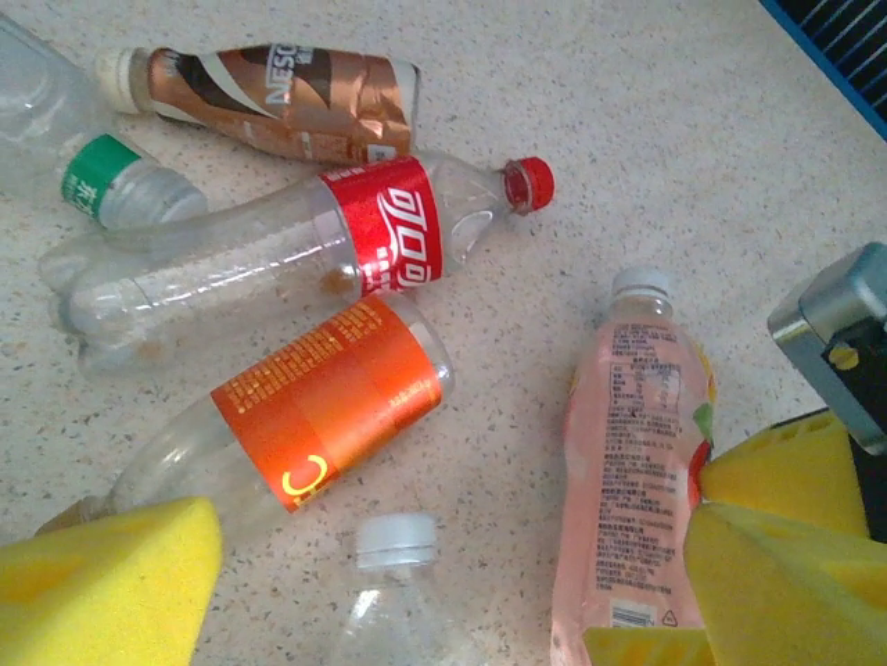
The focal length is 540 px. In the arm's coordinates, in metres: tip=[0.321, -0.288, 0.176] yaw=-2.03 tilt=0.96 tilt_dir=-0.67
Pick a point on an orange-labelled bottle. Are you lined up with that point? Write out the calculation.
Orange-labelled bottle: at (326, 403)
Spot straight below the gripper: (345, 569)
Error right in the image ≈ -0.019 m
Error up in the image ≈ 0.053 m
Image right, in the arm's axes = (cos(yaw), sin(yaw)) = (cos(-2.03), sin(-2.03)) = (-0.443, -0.896)
Image up, in the arm's axes = (-sin(yaw), cos(yaw)) = (0.896, -0.443)
Move = error right * image right + error up * image up = -0.019 * (-0.443, -0.896) + 0.053 * (0.896, -0.443) = (0.056, -0.006) m
New position = tip + move = (0.321, -0.288) + (0.056, -0.006) = (0.377, -0.294) m
Distance to move = sqrt(0.056^2 + (-0.006)^2) = 0.056 m
Lined up (within 0.02 m)? 0.056 >= 0.02, so no
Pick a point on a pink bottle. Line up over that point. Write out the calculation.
Pink bottle: at (631, 472)
Spot straight below the gripper: (345, 569)
Error right in the image ≈ 0.107 m
Error up in the image ≈ 0.036 m
Image right, in the arm's axes = (cos(yaw), sin(yaw)) = (cos(-2.03), sin(-2.03)) = (-0.443, -0.896)
Image up, in the arm's axes = (-sin(yaw), cos(yaw)) = (0.896, -0.443)
Move = error right * image right + error up * image up = 0.107 * (-0.443, -0.896) + 0.036 * (0.896, -0.443) = (-0.015, -0.112) m
New position = tip + move = (0.321, -0.288) + (-0.015, -0.112) = (0.306, -0.400) m
Distance to move = sqrt((-0.015)^2 + (-0.112)^2) = 0.113 m
Already lined up (within 0.02 m)? 0.113 >= 0.02, so no
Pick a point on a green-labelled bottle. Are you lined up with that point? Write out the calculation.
Green-labelled bottle: at (104, 181)
Spot straight below the gripper: (345, 569)
Error right in the image ≈ -0.124 m
Error up in the image ≈ 0.151 m
Image right, in the arm's axes = (cos(yaw), sin(yaw)) = (cos(-2.03), sin(-2.03)) = (-0.443, -0.896)
Image up, in the arm's axes = (-sin(yaw), cos(yaw)) = (0.896, -0.443)
Move = error right * image right + error up * image up = -0.124 * (-0.443, -0.896) + 0.151 * (0.896, -0.443) = (0.190, 0.044) m
New position = tip + move = (0.321, -0.288) + (0.190, 0.044) = (0.511, -0.244) m
Distance to move = sqrt(0.190^2 + 0.044^2) = 0.195 m
Lined up (within 0.02 m)? 0.195 >= 0.02, so no
